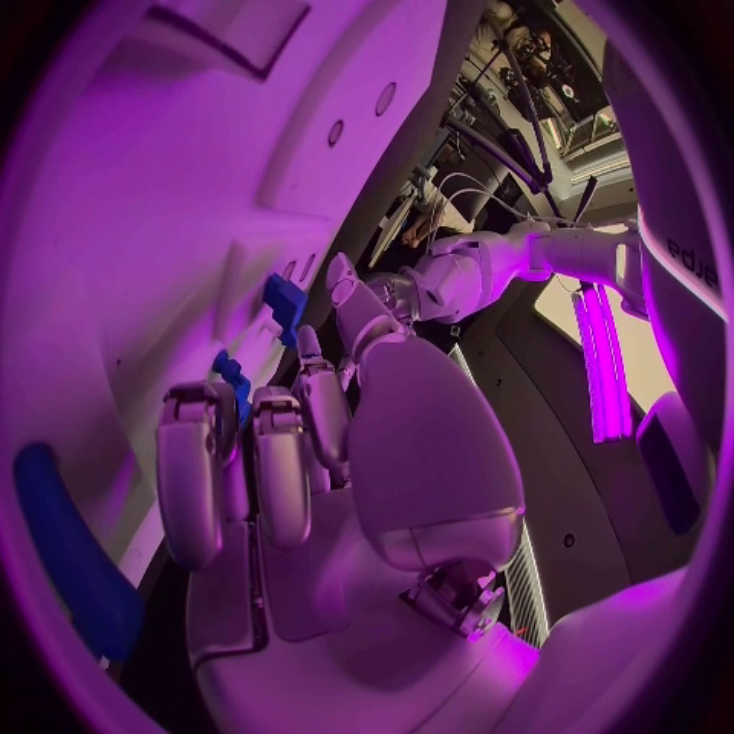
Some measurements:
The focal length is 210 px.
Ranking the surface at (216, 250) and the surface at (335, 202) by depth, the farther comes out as the surface at (335, 202).
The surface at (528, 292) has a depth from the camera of 192.2 cm.
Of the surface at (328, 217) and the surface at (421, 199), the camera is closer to the surface at (328, 217).
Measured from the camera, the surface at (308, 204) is 10.7 cm away.
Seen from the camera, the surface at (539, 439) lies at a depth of 127.9 cm.
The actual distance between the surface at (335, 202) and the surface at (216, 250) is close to 11.1 cm.
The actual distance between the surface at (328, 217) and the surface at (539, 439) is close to 195.7 cm.
